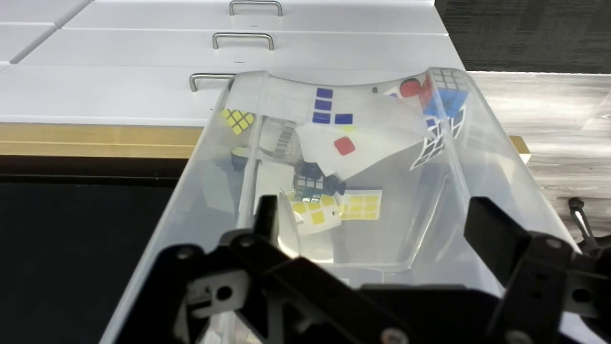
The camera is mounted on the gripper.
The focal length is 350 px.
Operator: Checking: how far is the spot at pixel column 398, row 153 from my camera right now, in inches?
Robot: I'd say 11.9 inches.
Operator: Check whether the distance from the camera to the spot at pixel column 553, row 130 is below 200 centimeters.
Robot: yes
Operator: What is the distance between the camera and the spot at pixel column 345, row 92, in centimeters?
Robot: 32.3 centimeters.
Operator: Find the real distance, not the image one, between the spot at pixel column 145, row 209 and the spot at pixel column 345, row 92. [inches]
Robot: It comes to 11.4 inches.
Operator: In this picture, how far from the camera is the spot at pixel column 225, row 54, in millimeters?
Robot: Maybe 627 millimeters.
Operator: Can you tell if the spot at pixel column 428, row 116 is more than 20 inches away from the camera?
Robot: no
